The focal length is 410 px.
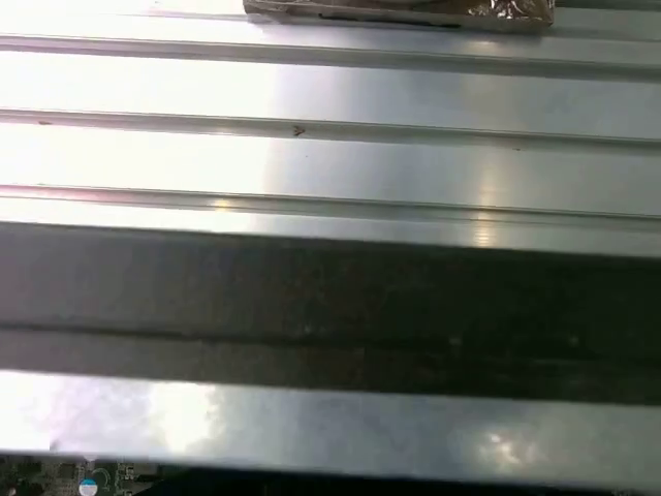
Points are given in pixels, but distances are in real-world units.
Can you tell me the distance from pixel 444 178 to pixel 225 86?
0.413ft

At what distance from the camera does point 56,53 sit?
0.712 feet

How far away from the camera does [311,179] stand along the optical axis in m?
0.216

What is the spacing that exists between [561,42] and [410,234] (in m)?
0.132

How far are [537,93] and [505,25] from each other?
1.54 inches

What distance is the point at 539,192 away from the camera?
0.705 feet

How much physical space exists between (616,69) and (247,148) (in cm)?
20.3

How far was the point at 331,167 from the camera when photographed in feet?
0.712

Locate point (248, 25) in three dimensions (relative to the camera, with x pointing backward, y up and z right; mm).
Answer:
(-218, 122, -43)

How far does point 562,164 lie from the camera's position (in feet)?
0.709

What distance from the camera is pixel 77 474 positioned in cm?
17.6

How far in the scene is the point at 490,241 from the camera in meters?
0.211

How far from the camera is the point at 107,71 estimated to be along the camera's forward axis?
217 mm

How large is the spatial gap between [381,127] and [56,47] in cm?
18.0

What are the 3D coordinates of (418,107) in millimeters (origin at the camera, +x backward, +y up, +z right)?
(-217, 77, 48)

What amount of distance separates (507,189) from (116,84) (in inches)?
8.47

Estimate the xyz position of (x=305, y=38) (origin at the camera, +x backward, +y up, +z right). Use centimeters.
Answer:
(-21.7, 11.4, -1.2)

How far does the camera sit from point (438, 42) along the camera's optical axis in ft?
0.712
